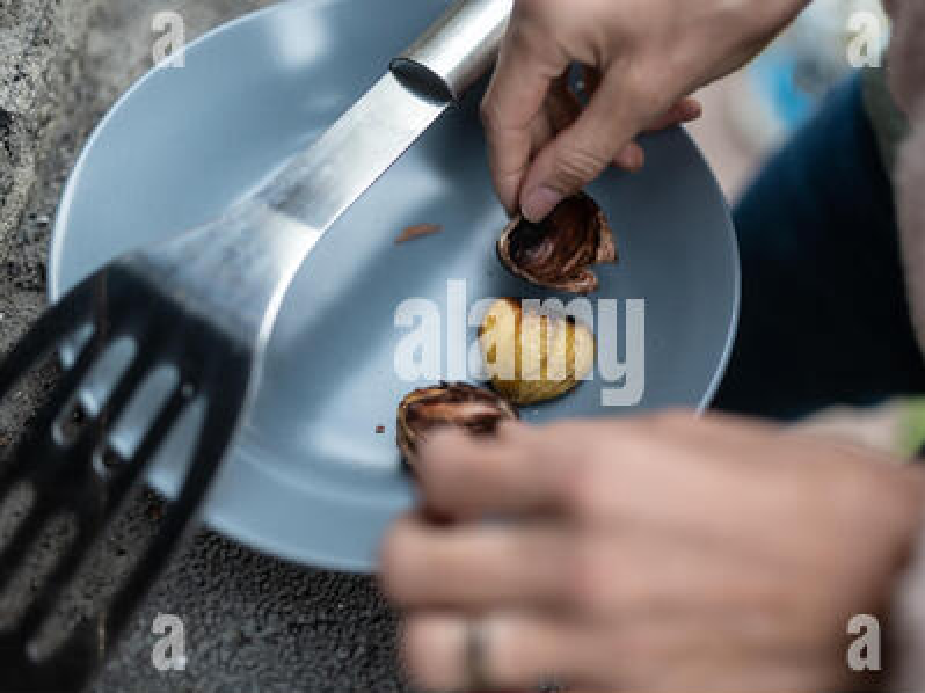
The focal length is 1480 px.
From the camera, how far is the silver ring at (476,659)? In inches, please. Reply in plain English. The z-distance from the camera to the silver ring at (476,659) is 14.2 inches.
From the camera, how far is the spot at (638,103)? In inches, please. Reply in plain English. The z-distance from the camera to the spot at (638,103) is 20.6 inches.
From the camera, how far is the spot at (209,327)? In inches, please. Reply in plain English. The z-distance from the camera to the spot at (209,327) is 18.5 inches.
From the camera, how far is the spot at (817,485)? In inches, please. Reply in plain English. The z-distance from the camera to the spot at (817,485) is 14.5 inches.
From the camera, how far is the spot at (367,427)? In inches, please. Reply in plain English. The z-distance from the camera to the spot at (367,427) is 20.9 inches.
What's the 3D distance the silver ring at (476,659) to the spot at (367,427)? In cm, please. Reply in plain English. The actual distance between the silver ring at (476,659) and the spot at (367,427) is close to 18.2 centimeters.
